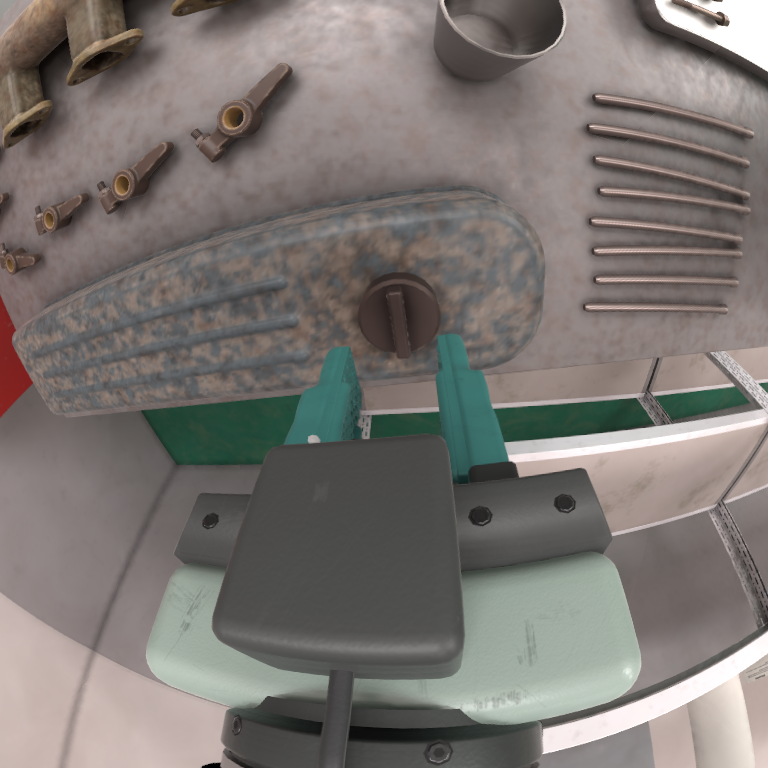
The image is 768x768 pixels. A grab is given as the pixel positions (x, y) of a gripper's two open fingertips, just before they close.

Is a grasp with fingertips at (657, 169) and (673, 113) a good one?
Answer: No

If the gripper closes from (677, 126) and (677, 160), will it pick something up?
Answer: Yes

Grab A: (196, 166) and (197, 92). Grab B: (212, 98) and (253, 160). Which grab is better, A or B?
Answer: B

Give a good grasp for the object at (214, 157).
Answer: [[235, 91], [265, 140]]

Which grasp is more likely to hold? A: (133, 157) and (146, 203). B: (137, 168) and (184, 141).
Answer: A

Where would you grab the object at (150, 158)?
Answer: [[133, 154], [150, 202]]

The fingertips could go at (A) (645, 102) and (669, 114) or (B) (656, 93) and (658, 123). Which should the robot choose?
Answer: B

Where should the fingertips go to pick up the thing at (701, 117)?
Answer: [[681, 97], [684, 130]]

